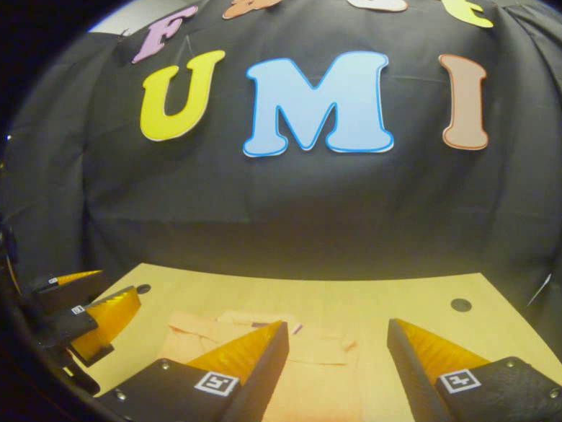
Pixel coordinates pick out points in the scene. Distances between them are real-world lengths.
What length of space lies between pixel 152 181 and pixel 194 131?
0.706 feet

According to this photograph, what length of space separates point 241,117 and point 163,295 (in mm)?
537

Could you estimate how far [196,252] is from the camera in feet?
2.071

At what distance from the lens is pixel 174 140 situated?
0.571m

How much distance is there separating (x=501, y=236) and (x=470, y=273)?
15.2 centimetres

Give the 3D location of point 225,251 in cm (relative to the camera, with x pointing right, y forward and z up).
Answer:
(-15.3, 60.3, -11.9)

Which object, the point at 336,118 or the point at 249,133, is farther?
the point at 249,133

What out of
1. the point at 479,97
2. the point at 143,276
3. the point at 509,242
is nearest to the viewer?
the point at 479,97

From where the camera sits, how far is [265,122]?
500 mm

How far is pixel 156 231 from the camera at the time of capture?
652 mm

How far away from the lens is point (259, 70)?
470 millimetres

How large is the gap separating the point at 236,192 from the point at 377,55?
508 mm

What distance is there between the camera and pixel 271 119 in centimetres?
49.5

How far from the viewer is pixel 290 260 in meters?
0.566

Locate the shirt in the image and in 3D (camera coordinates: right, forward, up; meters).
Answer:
(315, 384), at (0.030, 0.247, -0.288)

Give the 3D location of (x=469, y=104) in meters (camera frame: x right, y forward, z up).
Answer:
(0.412, 0.347, 0.301)

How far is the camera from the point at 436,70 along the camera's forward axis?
0.350m

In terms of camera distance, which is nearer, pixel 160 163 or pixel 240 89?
pixel 240 89
